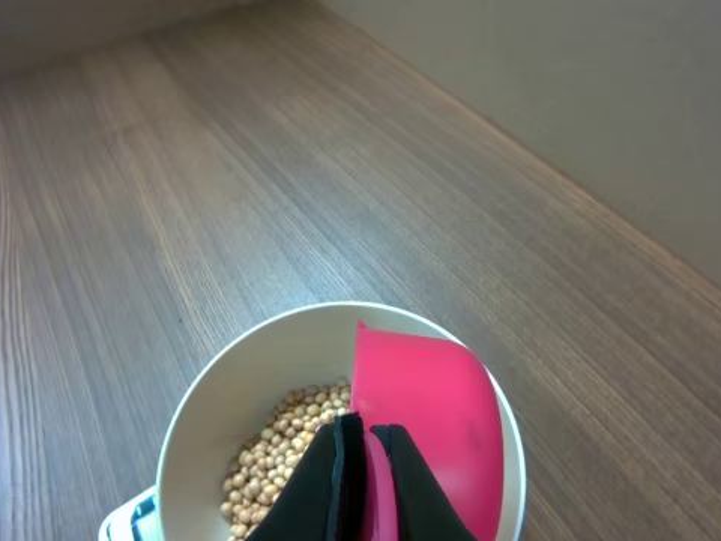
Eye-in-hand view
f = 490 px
### how about the spot at pixel (26, 56), is it farther than 50 centimeters from the camera
yep

### how about the spot at pixel (202, 462), is it farther than 20 centimeters from the camera
yep

### how about the spot at pixel (395, 48), is it farther than 40 centimeters from the camera
yep

